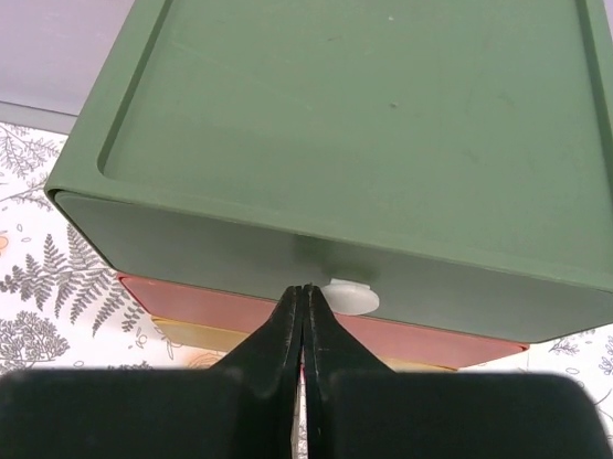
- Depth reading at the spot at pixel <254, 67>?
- 14.7 cm
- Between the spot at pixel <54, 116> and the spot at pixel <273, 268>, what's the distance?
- 34.1 cm
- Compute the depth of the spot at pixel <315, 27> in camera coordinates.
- 15.8 cm
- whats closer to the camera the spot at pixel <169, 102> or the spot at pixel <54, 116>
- the spot at pixel <169, 102>
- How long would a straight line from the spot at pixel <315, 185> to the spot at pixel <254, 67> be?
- 4.8 cm
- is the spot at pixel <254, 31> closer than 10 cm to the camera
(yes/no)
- no
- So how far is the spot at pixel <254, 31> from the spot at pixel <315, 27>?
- 2.2 cm
